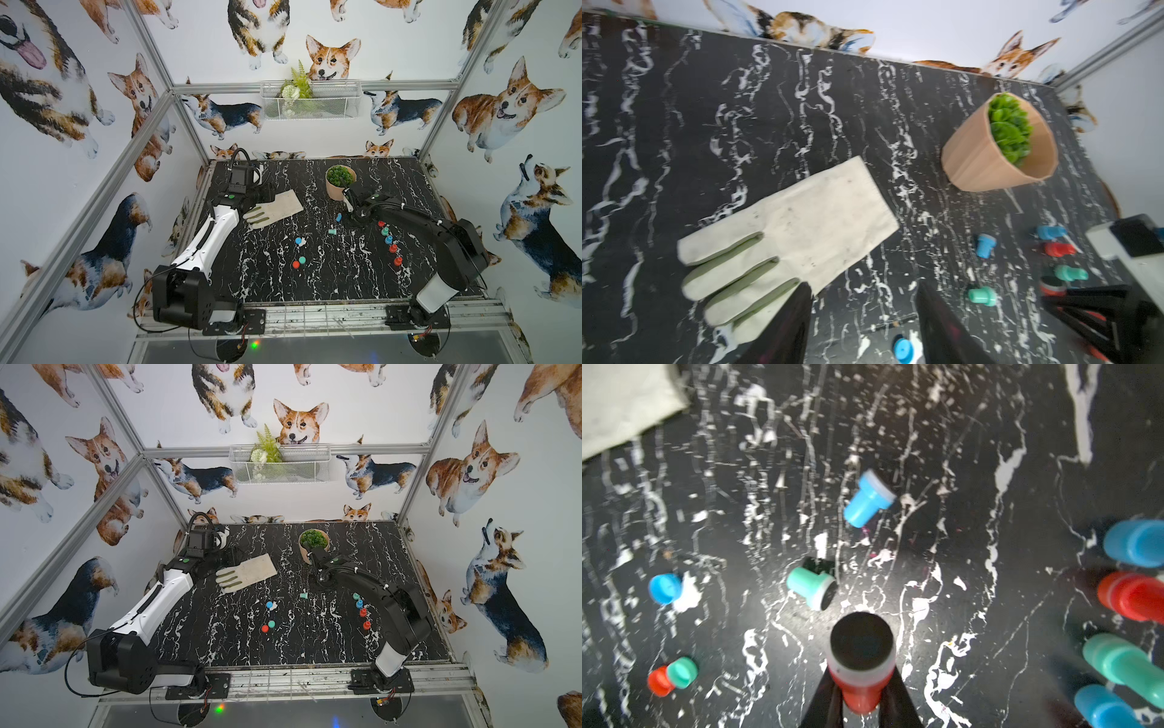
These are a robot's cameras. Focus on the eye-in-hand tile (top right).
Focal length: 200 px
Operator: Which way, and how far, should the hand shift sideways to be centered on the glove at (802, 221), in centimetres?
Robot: left 8.7 cm
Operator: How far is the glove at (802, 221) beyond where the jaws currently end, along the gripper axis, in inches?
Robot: roughly 6.3 in
